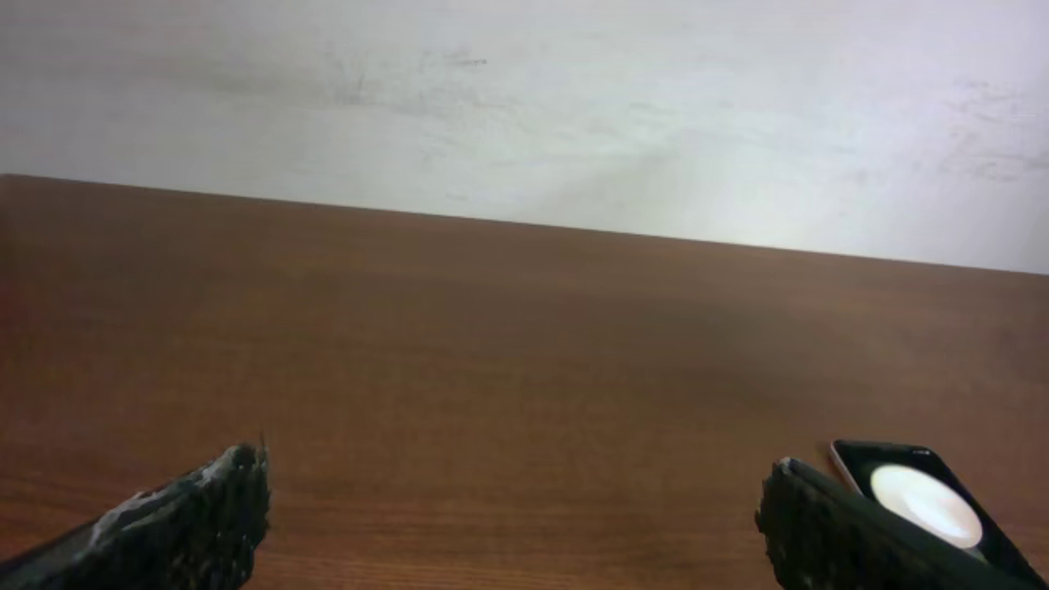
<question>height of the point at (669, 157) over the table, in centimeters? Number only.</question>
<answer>9.8</answer>
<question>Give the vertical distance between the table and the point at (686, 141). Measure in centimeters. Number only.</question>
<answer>11.8</answer>
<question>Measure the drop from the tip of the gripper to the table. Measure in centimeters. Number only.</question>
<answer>17.6</answer>
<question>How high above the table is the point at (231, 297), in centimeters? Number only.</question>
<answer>0.0</answer>
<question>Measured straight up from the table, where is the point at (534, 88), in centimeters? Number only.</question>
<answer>15.5</answer>
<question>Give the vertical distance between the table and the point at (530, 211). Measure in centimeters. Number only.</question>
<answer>1.9</answer>
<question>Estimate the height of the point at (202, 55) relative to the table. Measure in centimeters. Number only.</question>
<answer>15.4</answer>
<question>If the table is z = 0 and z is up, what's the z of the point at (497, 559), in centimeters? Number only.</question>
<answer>0.0</answer>
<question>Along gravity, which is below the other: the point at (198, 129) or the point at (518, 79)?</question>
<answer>point at (198, 129)</answer>
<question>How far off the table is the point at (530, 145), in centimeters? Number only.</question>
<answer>9.5</answer>
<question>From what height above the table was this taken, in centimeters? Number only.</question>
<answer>25.4</answer>
